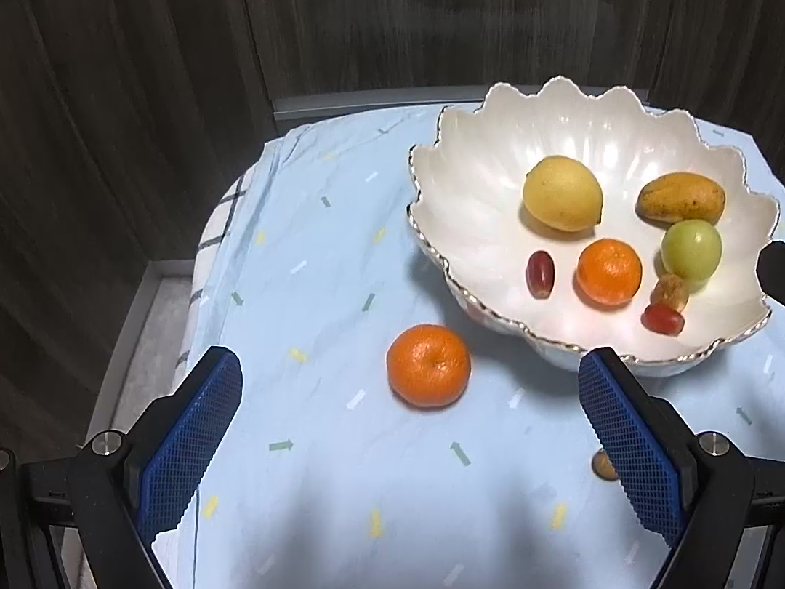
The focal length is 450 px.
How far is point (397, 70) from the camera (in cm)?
59.5
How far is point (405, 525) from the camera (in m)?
0.198
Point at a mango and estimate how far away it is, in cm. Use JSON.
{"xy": [680, 199], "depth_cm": 30.7}
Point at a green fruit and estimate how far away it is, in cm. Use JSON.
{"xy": [692, 249], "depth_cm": 26.6}
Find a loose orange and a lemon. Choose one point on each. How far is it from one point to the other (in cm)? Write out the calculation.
Loose orange: pixel (428, 366), depth ≈ 23.3 cm
Lemon: pixel (562, 193), depth ≈ 30.4 cm
Offset in the image plane ≈ 14.0 cm
Depth offset = 30.4 - 23.3 = 7.1 cm
Distance = sqrt(offset in the image plane^2 + depth offset^2) = sqrt(14.0^2 + 7.1^2) = 15.7 cm
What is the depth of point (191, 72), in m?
0.576
